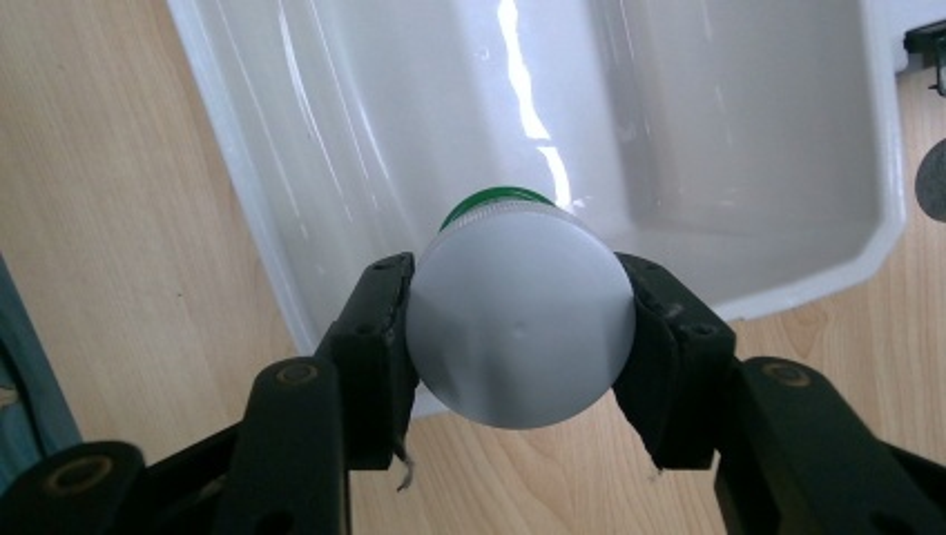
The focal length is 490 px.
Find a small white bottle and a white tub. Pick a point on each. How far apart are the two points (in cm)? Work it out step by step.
Small white bottle: pixel (518, 333), depth ≈ 8.8 cm
White tub: pixel (770, 293), depth ≈ 18.8 cm
Difference across the image ≈ 10.9 cm
Depth difference = 18.8 - 8.8 = 10.0 cm
Total distance = sqrt(difference across the image^2 + depth difference^2) = sqrt(10.9^2 + 10.0^2) = 14.8 cm
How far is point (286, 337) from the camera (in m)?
0.27
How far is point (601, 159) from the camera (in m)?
0.26
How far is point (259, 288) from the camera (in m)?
0.26
